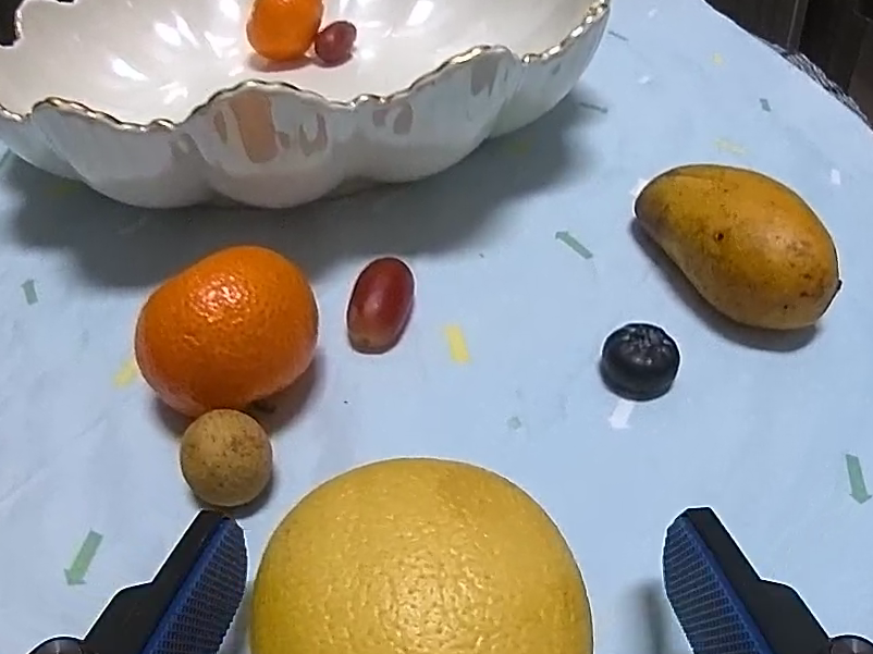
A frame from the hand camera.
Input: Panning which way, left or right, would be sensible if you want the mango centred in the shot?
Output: right
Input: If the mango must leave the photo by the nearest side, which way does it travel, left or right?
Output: right
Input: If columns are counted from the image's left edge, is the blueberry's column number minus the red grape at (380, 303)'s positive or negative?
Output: positive
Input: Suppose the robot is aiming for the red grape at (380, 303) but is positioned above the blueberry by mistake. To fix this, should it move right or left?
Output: left
